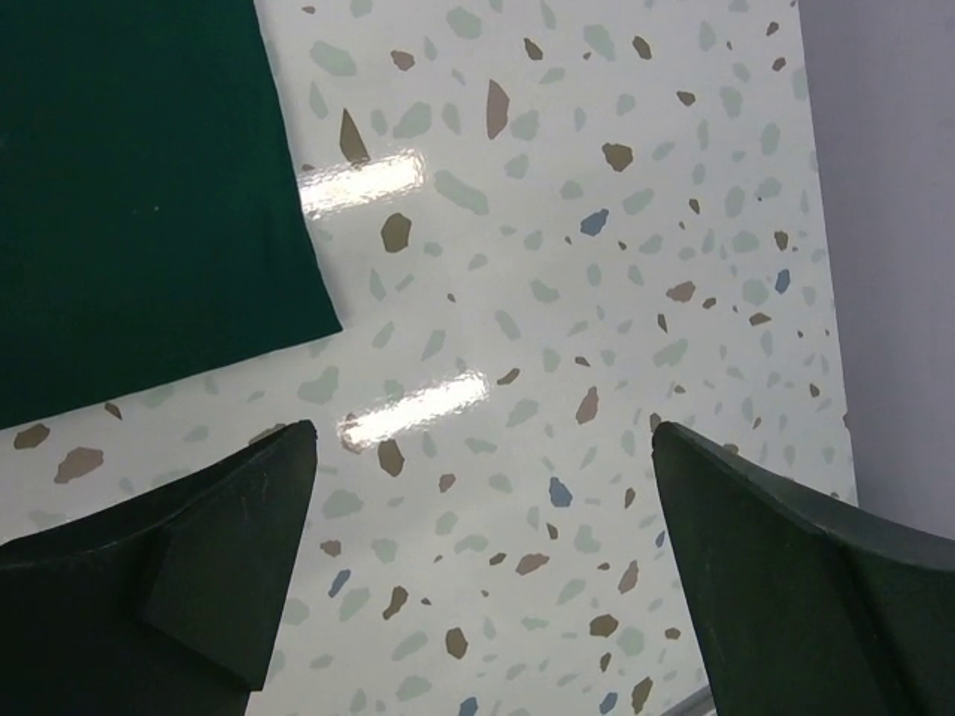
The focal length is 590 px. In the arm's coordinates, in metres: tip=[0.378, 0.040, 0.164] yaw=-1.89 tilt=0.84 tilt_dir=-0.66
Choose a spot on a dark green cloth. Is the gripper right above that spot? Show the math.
Dark green cloth: pixel (157, 257)
Where the gripper would land: (380, 374)
Error right in the picture ≈ -0.095 m
Error up in the picture ≈ 0.055 m
Picture right, in the arm's axes = (cos(yaw), sin(yaw)) = (cos(-1.89), sin(-1.89)) = (-0.314, -0.949)
Picture up, in the arm's axes = (-sin(yaw), cos(yaw)) = (0.949, -0.314)
Move = error right · picture right + error up · picture up = -0.095 · (-0.314, -0.949) + 0.055 · (0.949, -0.314) = (0.082, 0.073) m
New position = tip + move = (0.378, 0.040) + (0.082, 0.073) = (0.460, 0.113) m
Distance to move = √(0.082² + 0.073²) = 0.110 m
Lined up (within 0.02 m)? 0.110 ≥ 0.02, so no
